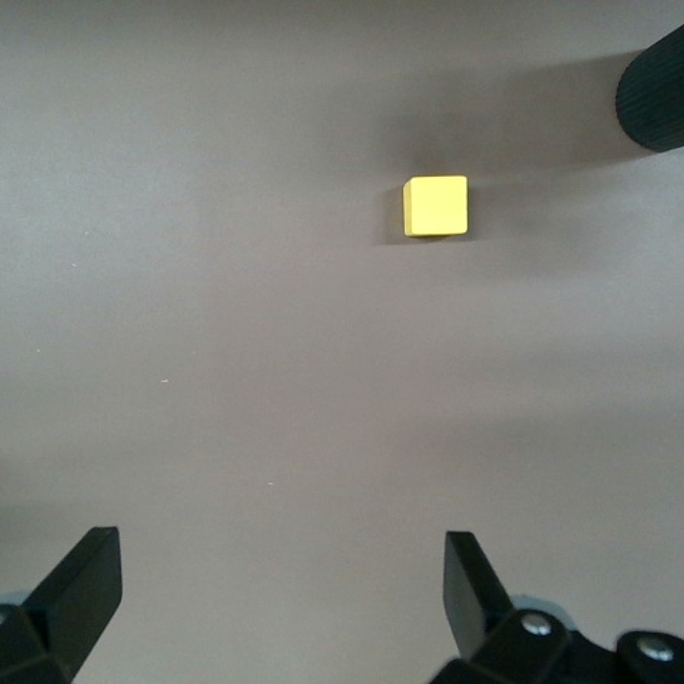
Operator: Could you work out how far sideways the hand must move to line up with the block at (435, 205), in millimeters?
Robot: Right: 111mm.
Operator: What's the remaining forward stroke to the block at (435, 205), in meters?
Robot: 0.338m.
